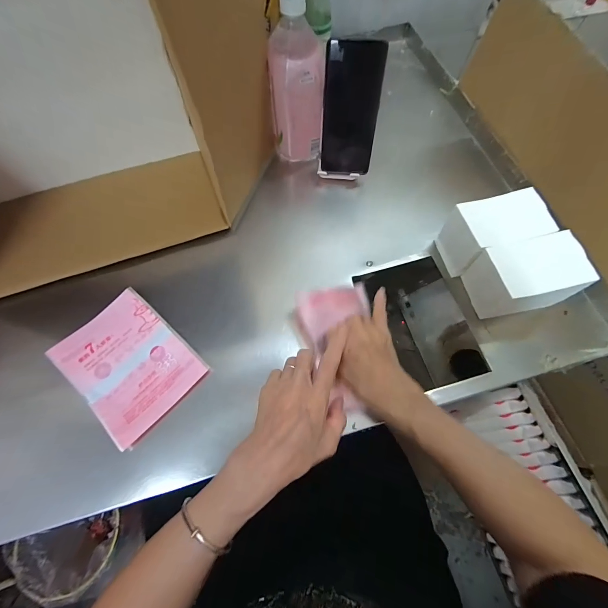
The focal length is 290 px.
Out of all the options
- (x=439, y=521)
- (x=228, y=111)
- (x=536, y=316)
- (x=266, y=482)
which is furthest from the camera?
(x=439, y=521)

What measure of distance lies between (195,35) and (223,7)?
0.054 meters

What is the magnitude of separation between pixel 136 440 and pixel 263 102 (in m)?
0.464

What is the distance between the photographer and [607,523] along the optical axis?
56.1 cm

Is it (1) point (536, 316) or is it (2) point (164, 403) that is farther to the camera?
(1) point (536, 316)

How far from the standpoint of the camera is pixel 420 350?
54.3 centimetres

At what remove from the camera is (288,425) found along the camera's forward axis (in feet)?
0.925

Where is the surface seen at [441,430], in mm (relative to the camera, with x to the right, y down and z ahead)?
(144, 132, 308)

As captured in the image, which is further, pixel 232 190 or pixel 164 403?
pixel 232 190

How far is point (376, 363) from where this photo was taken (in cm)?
31.3

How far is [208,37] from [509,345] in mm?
484

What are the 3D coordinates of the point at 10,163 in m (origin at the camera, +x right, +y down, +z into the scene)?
(-0.573, -0.275, 0.576)

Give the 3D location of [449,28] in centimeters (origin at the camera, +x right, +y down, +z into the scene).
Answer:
(30.4, -57.7, 61.7)

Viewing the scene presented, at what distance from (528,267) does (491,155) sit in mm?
264

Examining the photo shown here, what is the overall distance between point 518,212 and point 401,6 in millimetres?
521

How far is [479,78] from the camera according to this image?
47.6 centimetres

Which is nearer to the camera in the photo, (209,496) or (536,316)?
(209,496)

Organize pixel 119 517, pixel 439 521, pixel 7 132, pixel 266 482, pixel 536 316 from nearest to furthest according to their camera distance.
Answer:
pixel 266 482
pixel 536 316
pixel 7 132
pixel 119 517
pixel 439 521

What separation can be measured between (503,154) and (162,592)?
27.17 inches

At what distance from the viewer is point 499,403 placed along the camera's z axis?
398mm

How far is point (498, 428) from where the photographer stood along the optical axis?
1.284ft

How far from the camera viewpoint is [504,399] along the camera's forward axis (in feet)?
1.302

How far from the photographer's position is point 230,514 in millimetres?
260
